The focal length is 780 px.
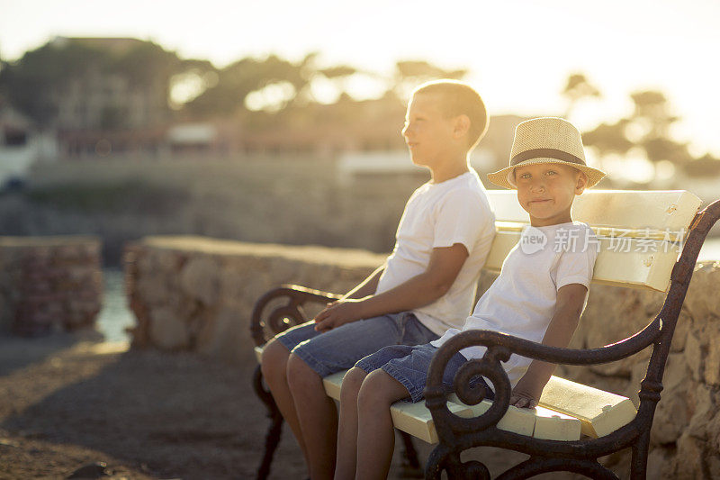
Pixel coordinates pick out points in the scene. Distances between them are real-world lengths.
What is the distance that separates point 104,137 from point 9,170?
20.5ft

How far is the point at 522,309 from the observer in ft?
6.64

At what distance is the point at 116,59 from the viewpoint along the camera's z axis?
156ft

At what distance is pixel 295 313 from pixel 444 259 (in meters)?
0.81

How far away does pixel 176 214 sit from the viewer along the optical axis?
4272 centimetres

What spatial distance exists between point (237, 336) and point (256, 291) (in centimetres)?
36

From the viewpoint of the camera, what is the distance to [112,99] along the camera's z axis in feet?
160

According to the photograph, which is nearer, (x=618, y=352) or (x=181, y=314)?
(x=618, y=352)

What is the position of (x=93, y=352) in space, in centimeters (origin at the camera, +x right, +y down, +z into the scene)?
(-210, 88, 617)

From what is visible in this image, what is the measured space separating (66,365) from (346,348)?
143 inches

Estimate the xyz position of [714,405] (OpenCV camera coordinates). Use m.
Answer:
(1.03, 0.48, 2.28)

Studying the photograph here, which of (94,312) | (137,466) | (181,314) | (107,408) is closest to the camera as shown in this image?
(137,466)

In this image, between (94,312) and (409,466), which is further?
(94,312)

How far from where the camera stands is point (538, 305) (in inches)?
79.1

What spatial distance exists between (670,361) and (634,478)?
0.76m

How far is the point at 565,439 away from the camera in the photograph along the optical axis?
1805 mm

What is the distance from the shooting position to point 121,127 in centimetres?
4788

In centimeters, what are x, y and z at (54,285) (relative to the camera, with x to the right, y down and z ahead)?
(-301, 45, 772)

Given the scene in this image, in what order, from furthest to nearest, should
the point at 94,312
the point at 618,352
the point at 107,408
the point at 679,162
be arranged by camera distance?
1. the point at 679,162
2. the point at 94,312
3. the point at 107,408
4. the point at 618,352

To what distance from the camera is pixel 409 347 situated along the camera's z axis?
2127mm

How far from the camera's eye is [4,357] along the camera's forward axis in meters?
5.86

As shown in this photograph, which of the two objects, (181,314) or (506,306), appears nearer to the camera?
(506,306)

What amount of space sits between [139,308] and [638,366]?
418 cm
